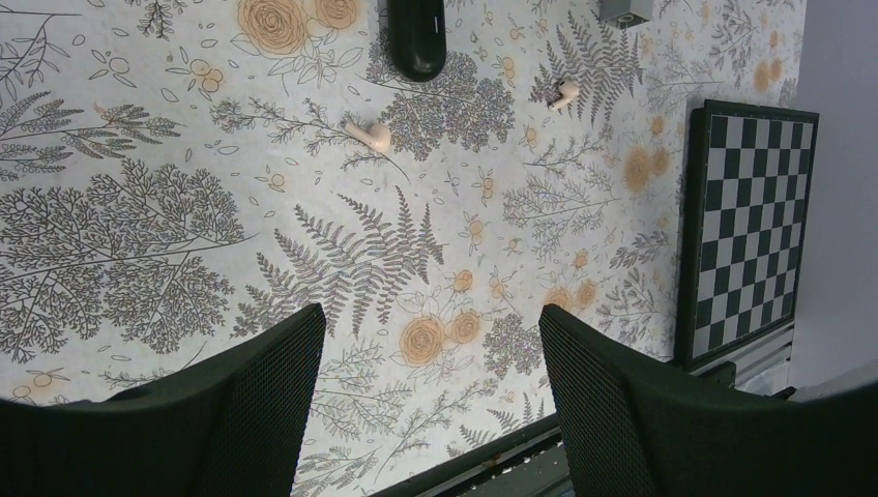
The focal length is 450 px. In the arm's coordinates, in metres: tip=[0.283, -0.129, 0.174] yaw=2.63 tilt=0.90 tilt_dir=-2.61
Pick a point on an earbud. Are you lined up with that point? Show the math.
Earbud: at (568, 88)
Spot straight below the gripper: (299, 254)
Gap right in the picture ≈ 0.227 m
Gap up in the picture ≈ 0.130 m
Picture right, in the arm's axes = (cos(yaw), sin(yaw)) = (cos(2.63), sin(2.63)) = (-0.872, 0.490)
Picture up, in the arm's axes = (-sin(yaw), cos(yaw)) = (-0.490, -0.872)
Move = gap right × picture right + gap up × picture up = 0.227 × (-0.872, 0.490) + 0.130 × (-0.490, -0.872) = (-0.262, -0.002) m
New position = tip + move = (0.283, -0.129) + (-0.262, -0.002) = (0.021, -0.131) m
Length of the move = √((-0.262)² + (-0.002)²) = 0.262 m
Lined up (within 0.02 m)? 0.262 ≥ 0.02, so no
